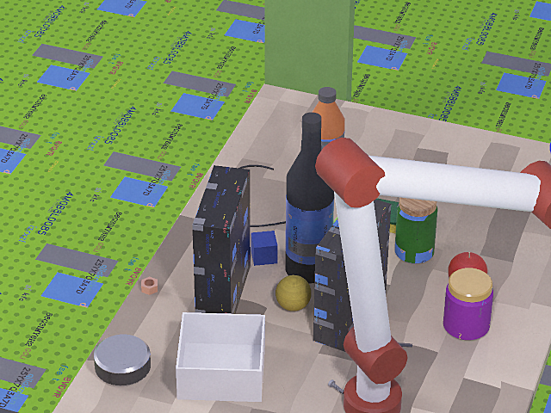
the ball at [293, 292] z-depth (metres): 2.7
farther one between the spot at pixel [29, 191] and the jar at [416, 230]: spot at pixel [29, 191]
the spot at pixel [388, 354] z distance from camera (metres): 2.5
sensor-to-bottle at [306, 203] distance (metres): 2.7
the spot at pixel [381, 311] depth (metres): 2.4
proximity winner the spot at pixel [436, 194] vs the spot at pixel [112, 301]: spot at pixel [436, 194]
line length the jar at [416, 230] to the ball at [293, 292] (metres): 0.2
